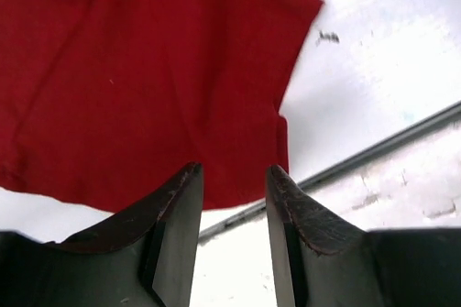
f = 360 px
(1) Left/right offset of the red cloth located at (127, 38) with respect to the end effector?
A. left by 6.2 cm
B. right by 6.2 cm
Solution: A
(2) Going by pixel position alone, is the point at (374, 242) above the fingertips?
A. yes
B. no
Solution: B
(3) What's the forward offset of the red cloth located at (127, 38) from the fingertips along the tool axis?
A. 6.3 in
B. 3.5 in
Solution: B
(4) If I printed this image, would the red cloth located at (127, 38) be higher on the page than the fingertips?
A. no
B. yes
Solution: B
